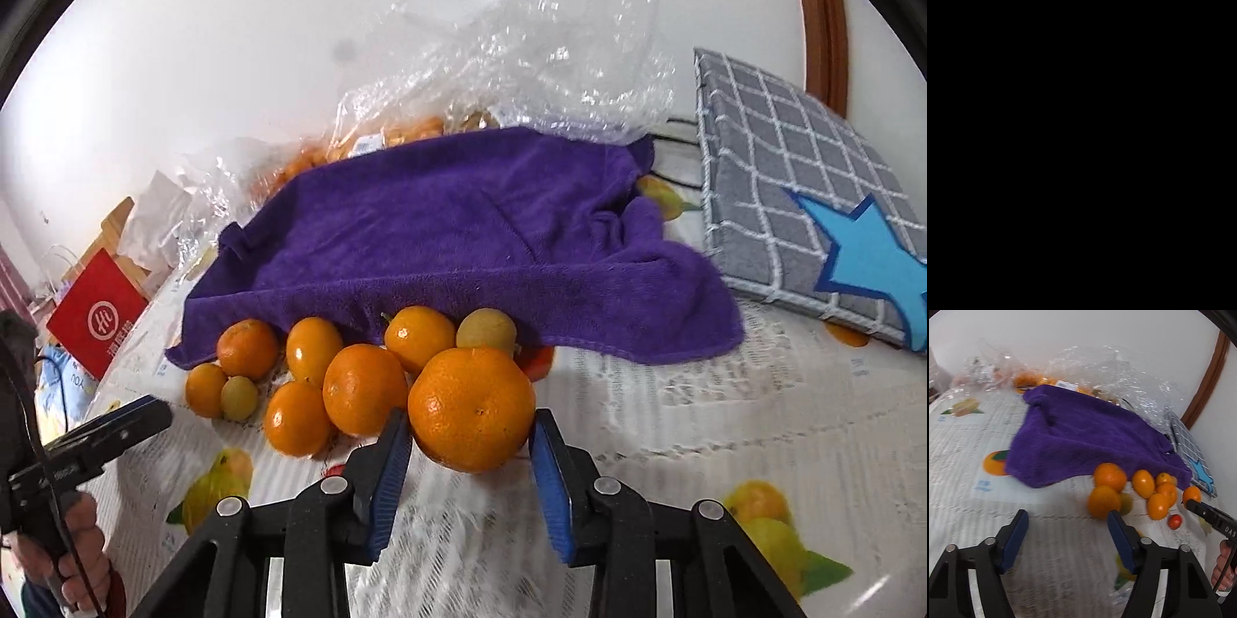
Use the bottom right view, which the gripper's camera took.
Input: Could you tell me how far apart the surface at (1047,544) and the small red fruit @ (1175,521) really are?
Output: 177 mm
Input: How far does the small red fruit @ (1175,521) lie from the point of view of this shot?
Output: 169 mm
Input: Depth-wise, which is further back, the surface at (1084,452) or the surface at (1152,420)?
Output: The surface at (1152,420)
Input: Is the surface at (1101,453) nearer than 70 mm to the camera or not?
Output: No
